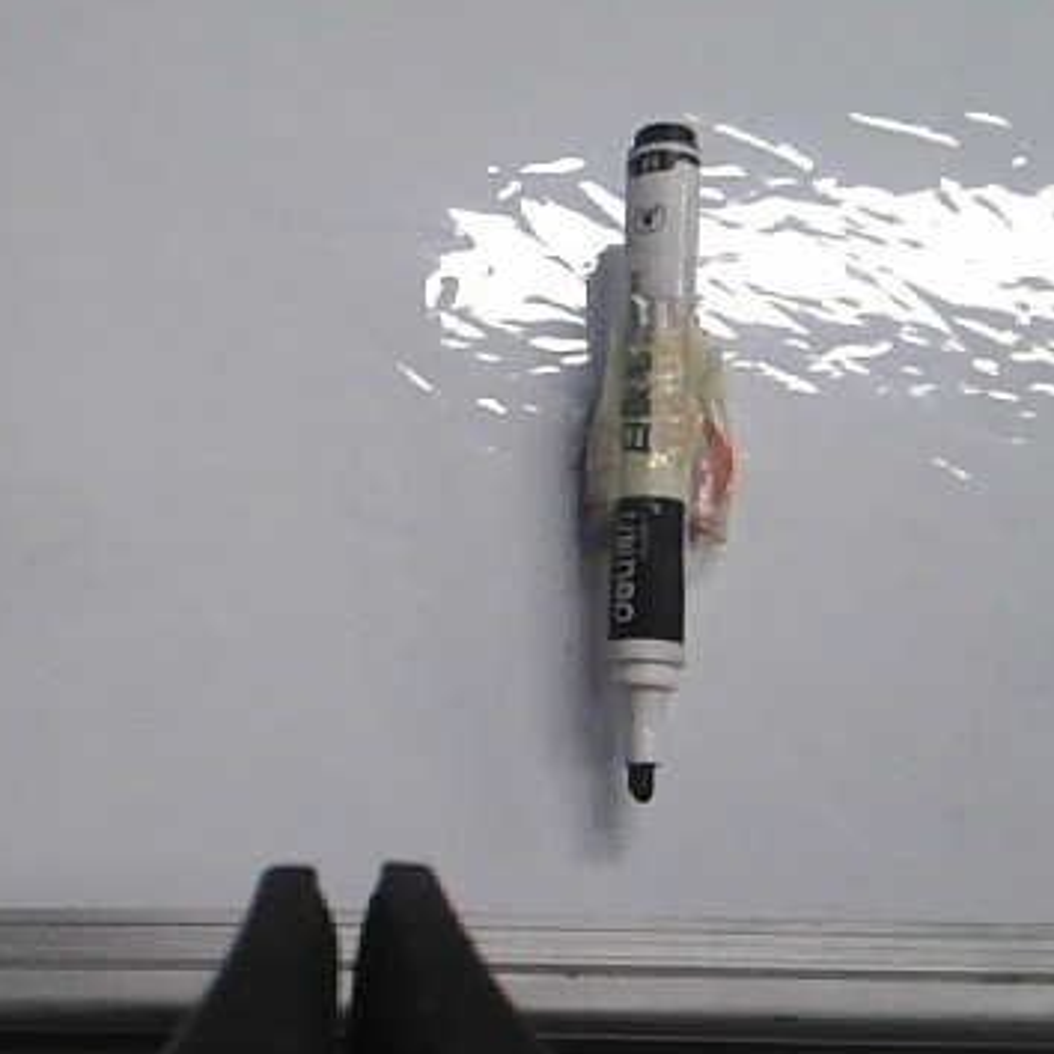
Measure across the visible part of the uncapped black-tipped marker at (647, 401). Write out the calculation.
Actual span ≈ 13.4 cm
Opposite edges: (642, 802), (651, 126)
Span in the image = √((651 − 642)² + (802 − 126)²) = 676 px
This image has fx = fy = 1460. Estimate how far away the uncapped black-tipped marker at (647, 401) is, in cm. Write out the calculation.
Depth = focal length × actual span ÷ span in the image = 1460 × 13.4 ÷ 676 = 28.9 cm
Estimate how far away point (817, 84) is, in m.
0.339
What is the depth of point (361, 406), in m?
0.311
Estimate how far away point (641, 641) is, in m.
0.273
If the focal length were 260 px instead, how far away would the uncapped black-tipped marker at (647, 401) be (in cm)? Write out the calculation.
Depth = focal length × actual span ÷ span in the image = 260 × 13.4 ÷ 676 = 5.2 cm
